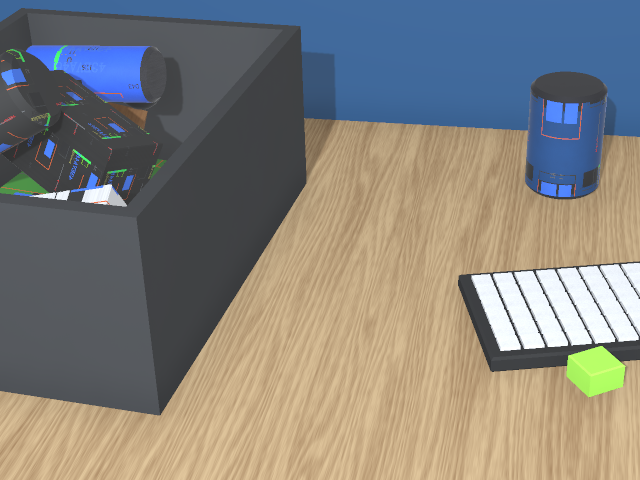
- the block seen at (595, 371) distance from lens (centimetres): 88.8
- range the block seen at (595, 371) to the can seen at (565, 134) (centimetres): 32.2
- greater camera distance (the point at (583, 112), the point at (522, 86)): point at (522, 86)
- nearest to cam (the point at (549, 135)|the point at (161, 363)): point at (161, 363)
- the point at (549, 135) → the point at (622, 438) length (centimetres): 38.2
